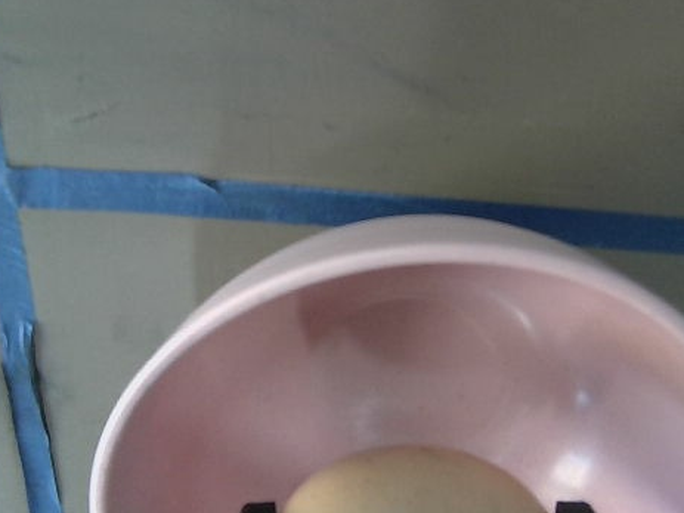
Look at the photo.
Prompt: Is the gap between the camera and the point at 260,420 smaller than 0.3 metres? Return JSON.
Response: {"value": true}

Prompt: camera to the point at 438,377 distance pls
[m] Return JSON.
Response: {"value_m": 0.175}

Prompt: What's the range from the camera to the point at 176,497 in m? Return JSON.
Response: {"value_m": 0.154}

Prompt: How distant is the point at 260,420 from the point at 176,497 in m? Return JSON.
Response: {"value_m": 0.028}

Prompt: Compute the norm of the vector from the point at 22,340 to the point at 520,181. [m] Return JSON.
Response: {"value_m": 0.133}

